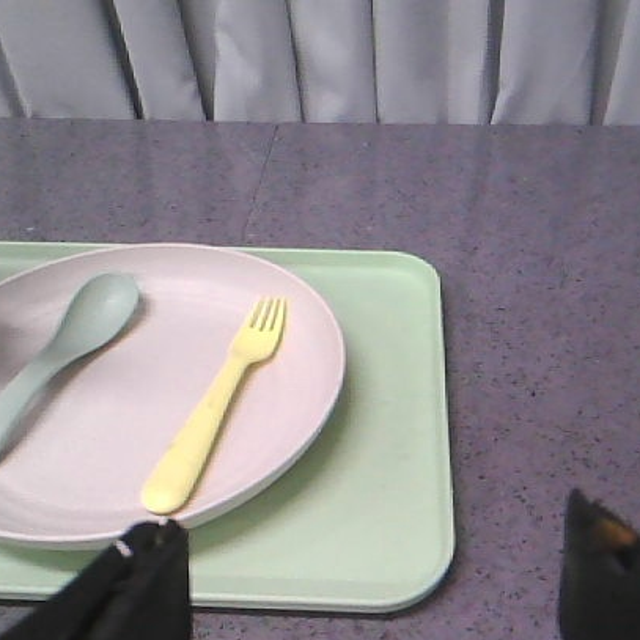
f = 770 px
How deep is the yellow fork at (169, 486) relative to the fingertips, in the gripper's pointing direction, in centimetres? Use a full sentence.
Projected onto the approach axis, the distance from the fingertips to the yellow fork at (169, 486) comes to 21.9 centimetres.
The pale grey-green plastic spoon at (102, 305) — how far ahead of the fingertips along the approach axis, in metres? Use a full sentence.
The forward distance from the fingertips along the approach axis to the pale grey-green plastic spoon at (102, 305) is 0.352 metres.
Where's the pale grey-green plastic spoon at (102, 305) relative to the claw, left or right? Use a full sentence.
In this image, the pale grey-green plastic spoon at (102, 305) sits on the gripper's left.
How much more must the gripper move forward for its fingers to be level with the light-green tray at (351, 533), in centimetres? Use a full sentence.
Along the tool axis, the light-green tray at (351, 533) sits beyond the tool tip by 20.0 centimetres.
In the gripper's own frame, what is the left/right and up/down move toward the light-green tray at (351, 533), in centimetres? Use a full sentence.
The alignment correction needed for the light-green tray at (351, 533) in the gripper frame is 0.6 centimetres to the left and 12.4 centimetres down.
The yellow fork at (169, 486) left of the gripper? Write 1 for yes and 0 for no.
1
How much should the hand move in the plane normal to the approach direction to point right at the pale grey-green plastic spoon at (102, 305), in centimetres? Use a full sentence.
The in-plane displacement from the gripper axis to the pale grey-green plastic spoon at (102, 305) amounts to 15.8 centimetres to the left and 6.4 centimetres down.
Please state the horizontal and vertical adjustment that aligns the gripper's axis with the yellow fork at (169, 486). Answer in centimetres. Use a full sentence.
To line the gripper up with the yellow fork at (169, 486) in its own frame, it should move 9.1 centimetres to the left and 11.1 centimetres down.
